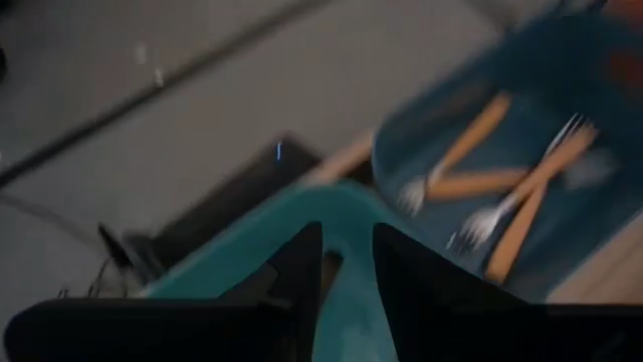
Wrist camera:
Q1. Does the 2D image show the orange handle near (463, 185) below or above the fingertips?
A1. above

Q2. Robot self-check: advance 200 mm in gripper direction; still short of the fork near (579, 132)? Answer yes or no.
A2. yes

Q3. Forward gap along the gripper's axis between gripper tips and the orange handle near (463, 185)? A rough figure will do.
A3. 9 in

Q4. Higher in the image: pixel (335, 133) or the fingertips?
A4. pixel (335, 133)

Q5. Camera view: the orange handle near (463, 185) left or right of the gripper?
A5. right

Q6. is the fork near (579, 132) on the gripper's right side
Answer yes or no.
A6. yes

